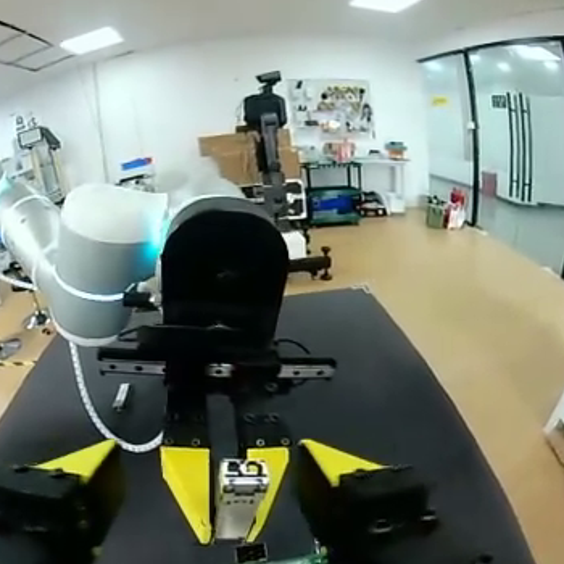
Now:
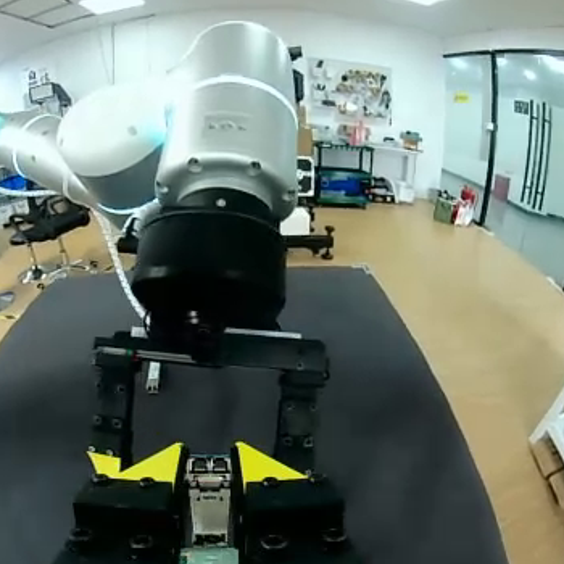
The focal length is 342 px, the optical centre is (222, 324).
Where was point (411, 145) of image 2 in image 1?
[397, 155]
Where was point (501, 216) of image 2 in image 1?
[493, 213]
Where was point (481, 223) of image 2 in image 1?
[473, 223]
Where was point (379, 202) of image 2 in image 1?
[371, 216]
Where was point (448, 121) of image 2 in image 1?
[430, 126]
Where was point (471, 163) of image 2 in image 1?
[457, 164]
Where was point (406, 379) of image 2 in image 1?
[414, 391]
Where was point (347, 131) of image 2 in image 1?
[332, 149]
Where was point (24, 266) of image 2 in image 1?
[28, 312]
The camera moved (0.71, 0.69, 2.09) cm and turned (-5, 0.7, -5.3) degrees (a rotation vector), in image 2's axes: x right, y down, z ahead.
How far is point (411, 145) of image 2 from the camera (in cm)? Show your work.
Match in image 1: (397, 155)
Lens distortion: too large to triangulate
Depth by eye ≈ 329.1 cm
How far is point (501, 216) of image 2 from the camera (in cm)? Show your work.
Match in image 1: (493, 213)
Lens distortion: too large to triangulate
Depth by eye ≈ 277.2 cm
